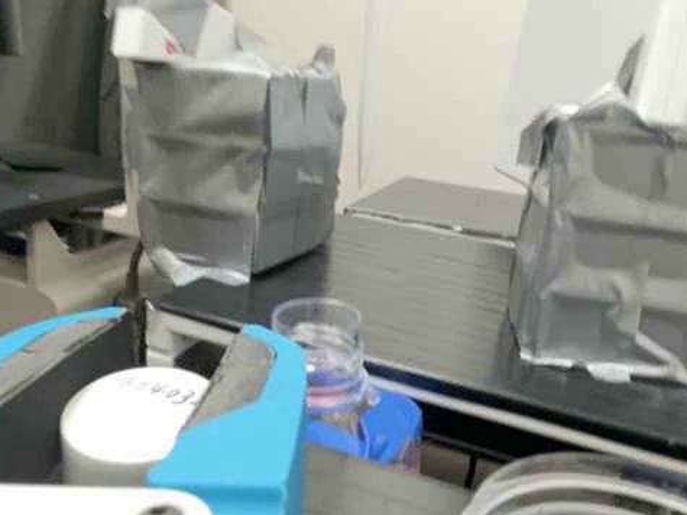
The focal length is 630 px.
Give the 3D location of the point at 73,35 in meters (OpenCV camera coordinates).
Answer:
(-0.422, -0.347, 1.031)

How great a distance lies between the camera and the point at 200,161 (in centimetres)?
36.0

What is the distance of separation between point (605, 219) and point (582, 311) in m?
0.043

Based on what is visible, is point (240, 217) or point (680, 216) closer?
point (680, 216)

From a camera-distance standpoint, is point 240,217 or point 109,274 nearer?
point 240,217

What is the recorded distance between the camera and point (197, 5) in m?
0.368

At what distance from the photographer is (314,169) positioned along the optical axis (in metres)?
0.399

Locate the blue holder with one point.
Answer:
(392,427)

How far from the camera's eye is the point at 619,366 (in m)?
0.287

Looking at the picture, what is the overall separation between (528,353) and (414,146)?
845 millimetres

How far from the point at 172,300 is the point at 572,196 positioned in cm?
19.9

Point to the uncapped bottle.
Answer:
(331, 376)

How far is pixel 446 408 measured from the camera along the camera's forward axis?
0.887 ft

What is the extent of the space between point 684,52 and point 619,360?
0.134 m

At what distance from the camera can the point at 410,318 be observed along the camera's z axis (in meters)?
0.333

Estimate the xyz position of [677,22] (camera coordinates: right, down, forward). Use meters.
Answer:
(0.133, -0.093, 0.254)

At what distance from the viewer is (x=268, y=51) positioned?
1.416ft

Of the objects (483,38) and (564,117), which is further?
(483,38)

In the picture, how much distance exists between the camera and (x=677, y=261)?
10.71 inches
